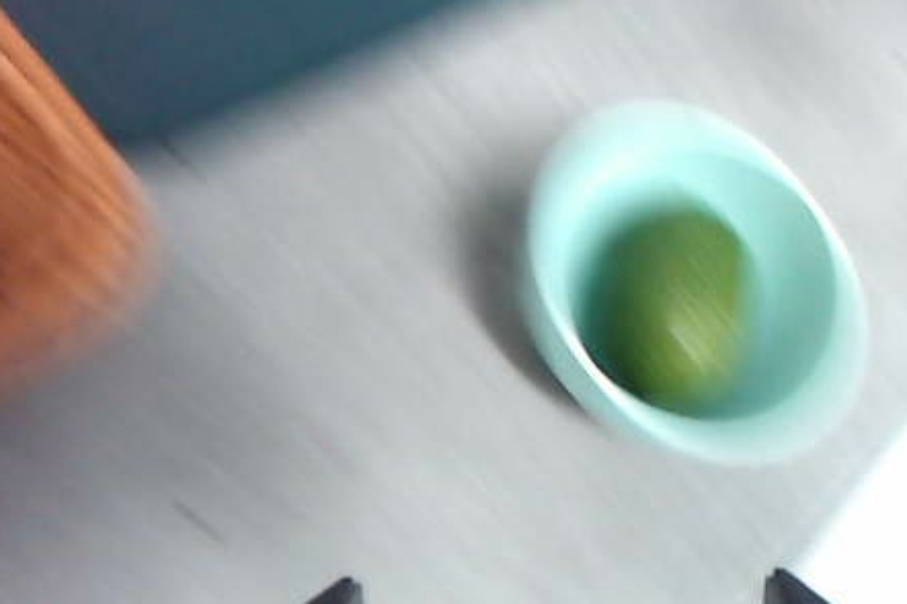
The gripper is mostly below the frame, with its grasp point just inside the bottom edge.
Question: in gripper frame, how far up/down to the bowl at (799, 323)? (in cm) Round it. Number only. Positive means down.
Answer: +3

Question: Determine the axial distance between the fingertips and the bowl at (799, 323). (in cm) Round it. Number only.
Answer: 22

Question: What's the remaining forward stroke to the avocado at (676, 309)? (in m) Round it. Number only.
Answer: 0.20

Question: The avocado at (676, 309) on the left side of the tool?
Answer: No

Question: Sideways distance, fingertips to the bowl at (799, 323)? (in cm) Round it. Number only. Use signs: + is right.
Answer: +8

